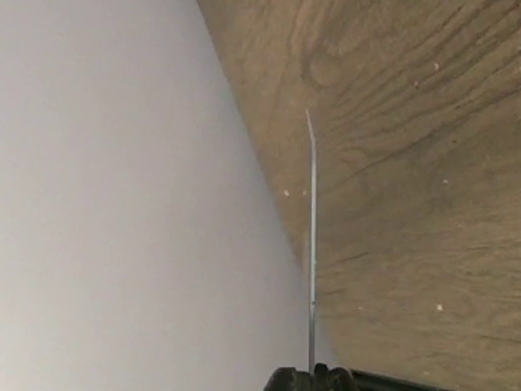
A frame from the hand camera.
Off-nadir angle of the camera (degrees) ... 73 degrees
